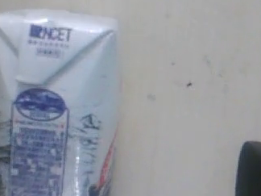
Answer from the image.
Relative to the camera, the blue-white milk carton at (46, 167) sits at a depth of 12.7 cm.
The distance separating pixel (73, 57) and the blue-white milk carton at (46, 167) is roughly 3.6 cm.
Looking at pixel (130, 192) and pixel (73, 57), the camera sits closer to pixel (73, 57).
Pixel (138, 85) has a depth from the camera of 17.8 cm.
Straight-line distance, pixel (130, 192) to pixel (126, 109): 4.1 cm.
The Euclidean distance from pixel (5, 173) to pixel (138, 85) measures 7.4 cm.
